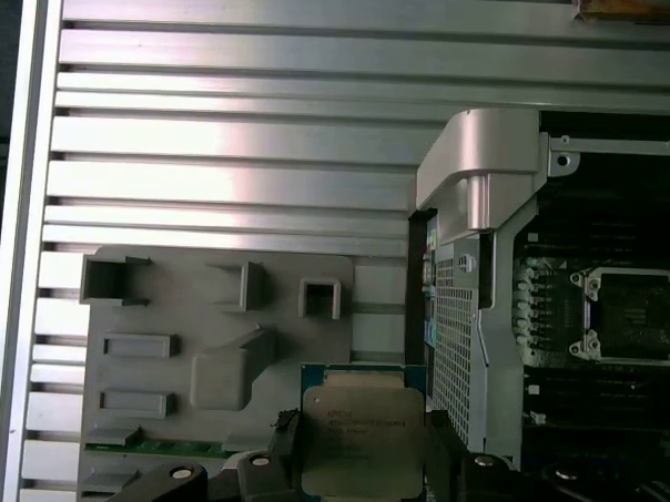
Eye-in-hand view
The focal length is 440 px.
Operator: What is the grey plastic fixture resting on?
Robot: The ridged metal table surface
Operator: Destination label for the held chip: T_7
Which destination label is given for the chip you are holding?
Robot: T_7
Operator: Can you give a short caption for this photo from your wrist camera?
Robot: Gripper holding a CPU near an open computer
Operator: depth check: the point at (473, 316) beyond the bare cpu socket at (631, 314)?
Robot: no
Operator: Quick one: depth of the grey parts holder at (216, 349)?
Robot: Around 23.3 centimeters.
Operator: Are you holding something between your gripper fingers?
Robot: Yes, you are holding a processor chip between your fingers.
